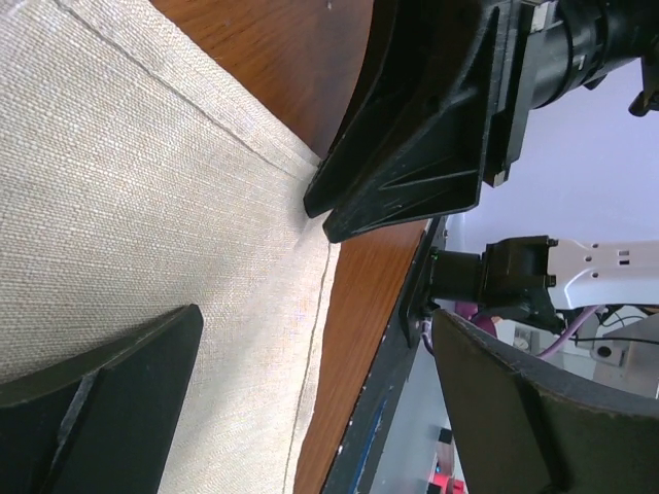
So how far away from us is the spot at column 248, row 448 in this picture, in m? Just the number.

0.195

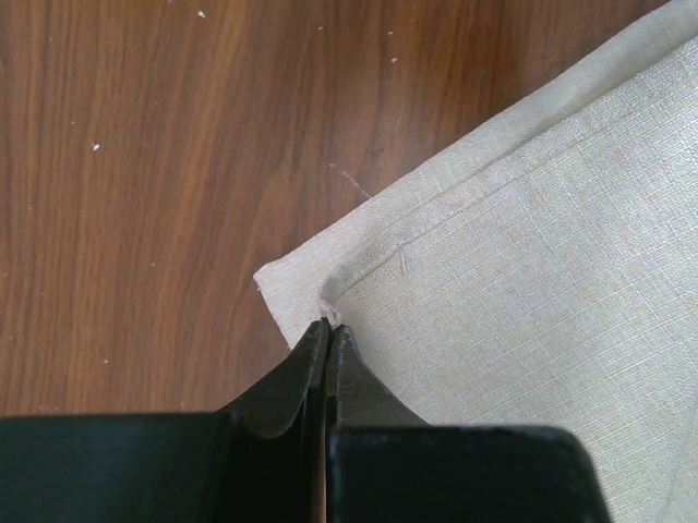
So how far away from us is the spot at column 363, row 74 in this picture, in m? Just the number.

0.186

